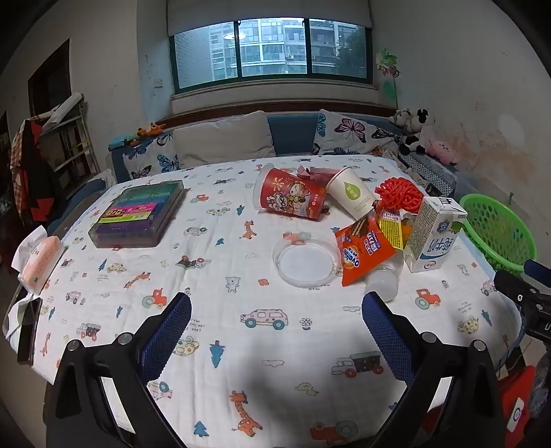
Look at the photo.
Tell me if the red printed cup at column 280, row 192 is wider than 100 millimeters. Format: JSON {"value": false}
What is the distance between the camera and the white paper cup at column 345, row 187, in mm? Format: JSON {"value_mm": 335}
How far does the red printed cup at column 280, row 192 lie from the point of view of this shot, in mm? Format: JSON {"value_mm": 350}
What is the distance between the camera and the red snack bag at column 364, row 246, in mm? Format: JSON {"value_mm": 241}
